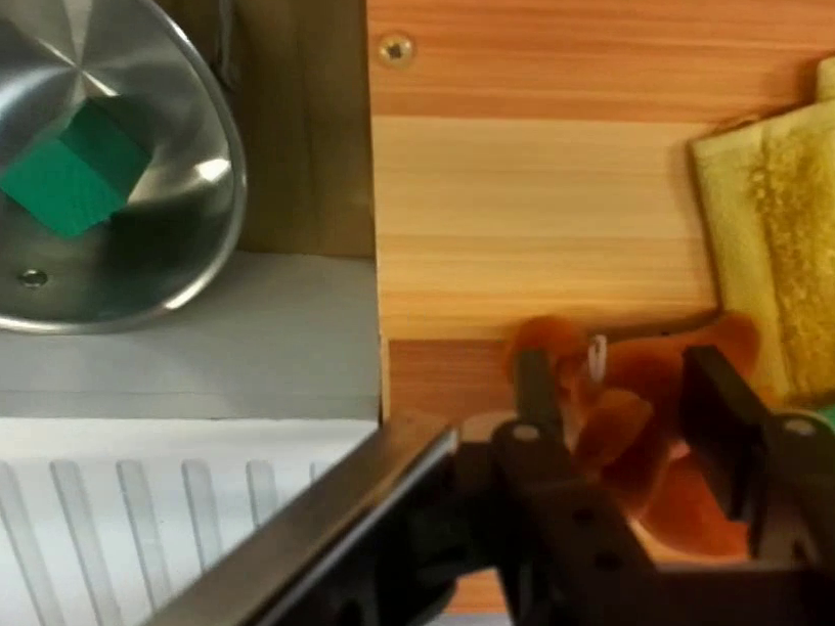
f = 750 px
> If the steel pot at 236,184 were dragged vertically to the bottom of the photo, would the bottom-right quarter contain it?
a. yes
b. no
b
> Which way should the green block at 71,169 slide to reach the farther side edge of the photo, right or left?
a. left
b. right
b
> A vertical partition drawn in the image halfway between the orange plush toy at 694,512 and the green block at 71,169 splits the picture in two. Which part holds the green block at 71,169: right or left?
a. right
b. left
b
> Calling sorted(objects, key=lambda o: o.y) on pixel coordinates with y pointing down, which is last, the green block at 71,169 or the orange plush toy at 694,512?
a. the green block
b. the orange plush toy
b
> Cropping away the lower part of the picture bit by bit, which of the orange plush toy at 694,512 or the green block at 71,169 is the last to remain?
a. the orange plush toy
b. the green block
b
